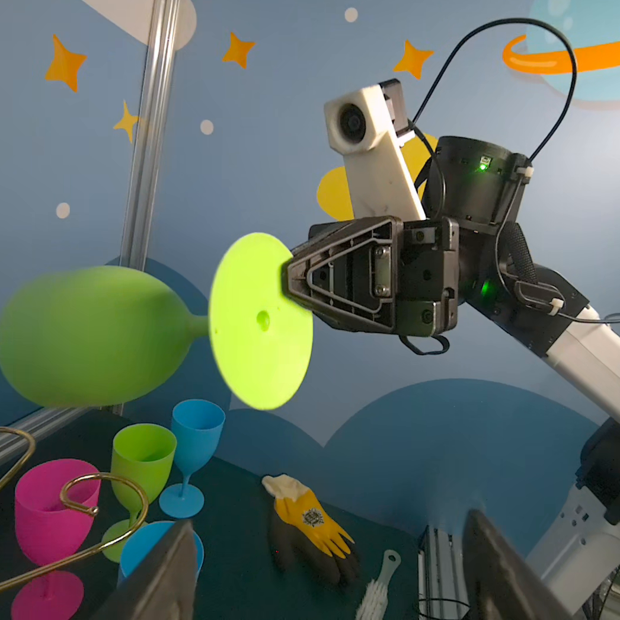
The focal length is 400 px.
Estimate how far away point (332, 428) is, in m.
0.803
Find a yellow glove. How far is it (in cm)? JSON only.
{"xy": [301, 512], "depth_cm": 70.9}
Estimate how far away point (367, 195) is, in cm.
27.2
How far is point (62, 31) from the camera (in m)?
0.532
